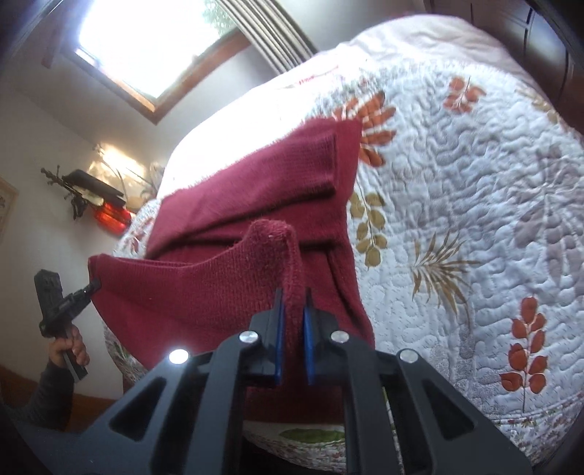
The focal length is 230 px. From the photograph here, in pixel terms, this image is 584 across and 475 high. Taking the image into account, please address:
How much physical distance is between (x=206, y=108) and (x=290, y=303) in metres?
2.285

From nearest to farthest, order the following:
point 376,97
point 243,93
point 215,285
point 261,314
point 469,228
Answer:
point 261,314
point 215,285
point 469,228
point 376,97
point 243,93

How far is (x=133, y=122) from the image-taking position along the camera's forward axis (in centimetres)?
179.2

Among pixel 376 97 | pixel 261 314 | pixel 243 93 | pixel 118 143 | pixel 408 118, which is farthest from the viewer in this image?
pixel 118 143

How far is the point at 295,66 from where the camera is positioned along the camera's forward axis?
1.355 metres

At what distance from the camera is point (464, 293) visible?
191 mm

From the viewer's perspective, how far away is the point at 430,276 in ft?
0.737

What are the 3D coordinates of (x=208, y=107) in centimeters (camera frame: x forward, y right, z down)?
(177.0, -82.3, -127.4)

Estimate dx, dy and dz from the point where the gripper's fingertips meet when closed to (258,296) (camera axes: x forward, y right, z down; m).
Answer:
(0.006, -0.023, -0.002)

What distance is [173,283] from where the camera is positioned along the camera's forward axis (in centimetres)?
16.5

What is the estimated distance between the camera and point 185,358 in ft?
0.199

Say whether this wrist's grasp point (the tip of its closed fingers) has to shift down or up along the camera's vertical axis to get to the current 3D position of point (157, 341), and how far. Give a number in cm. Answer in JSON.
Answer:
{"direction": "down", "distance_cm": 5.8}

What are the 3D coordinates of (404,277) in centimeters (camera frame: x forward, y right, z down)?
(23.7, 12.9, 4.4)

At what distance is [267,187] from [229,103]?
2.007m

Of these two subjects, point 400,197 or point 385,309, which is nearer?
point 385,309

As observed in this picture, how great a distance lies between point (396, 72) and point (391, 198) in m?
0.234

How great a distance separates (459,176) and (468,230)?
2.67 inches

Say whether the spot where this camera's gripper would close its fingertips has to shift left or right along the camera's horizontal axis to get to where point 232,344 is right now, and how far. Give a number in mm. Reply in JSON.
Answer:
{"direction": "left", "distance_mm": 22}

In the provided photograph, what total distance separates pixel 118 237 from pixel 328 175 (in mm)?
2842

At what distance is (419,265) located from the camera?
23.6 cm

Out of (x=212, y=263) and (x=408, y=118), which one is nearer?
(x=212, y=263)

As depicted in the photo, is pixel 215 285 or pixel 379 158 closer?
pixel 215 285

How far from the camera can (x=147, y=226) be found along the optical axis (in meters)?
0.512

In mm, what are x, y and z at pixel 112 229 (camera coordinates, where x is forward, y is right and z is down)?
(1964, -2101, -123)

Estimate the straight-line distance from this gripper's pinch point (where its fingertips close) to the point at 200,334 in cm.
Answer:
8.4

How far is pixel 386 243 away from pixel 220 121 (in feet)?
4.137

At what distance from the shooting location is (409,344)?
0.659 ft
